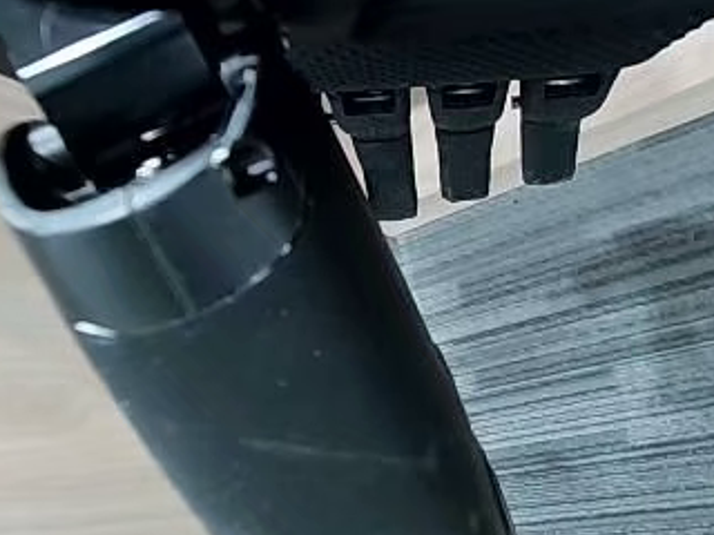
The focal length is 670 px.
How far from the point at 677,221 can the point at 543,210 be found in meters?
0.139

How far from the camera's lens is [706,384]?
1.961 ft

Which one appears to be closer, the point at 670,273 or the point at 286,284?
the point at 286,284

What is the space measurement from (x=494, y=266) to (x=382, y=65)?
2.272 ft

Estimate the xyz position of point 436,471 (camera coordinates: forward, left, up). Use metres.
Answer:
(0.071, -0.008, -0.022)

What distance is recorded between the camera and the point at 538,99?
125 millimetres

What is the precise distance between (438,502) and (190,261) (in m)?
0.038

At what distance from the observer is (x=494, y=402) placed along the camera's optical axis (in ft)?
2.369

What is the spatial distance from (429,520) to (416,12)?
0.170 ft

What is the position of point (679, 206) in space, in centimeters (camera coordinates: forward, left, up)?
(63.6, -31.1, 5.9)

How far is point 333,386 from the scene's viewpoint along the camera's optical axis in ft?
0.209

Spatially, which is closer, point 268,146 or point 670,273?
point 268,146

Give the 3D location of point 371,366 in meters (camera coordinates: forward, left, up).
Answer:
(0.065, -0.001, -0.010)

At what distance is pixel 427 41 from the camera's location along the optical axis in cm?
6.8

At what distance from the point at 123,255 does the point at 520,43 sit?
0.146 ft

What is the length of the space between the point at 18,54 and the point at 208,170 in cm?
1.9

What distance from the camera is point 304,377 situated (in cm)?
6.3

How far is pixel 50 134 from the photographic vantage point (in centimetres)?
6.3

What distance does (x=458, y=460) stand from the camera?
2.90 inches

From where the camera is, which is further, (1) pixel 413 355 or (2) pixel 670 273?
(2) pixel 670 273

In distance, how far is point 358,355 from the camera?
6.4 centimetres
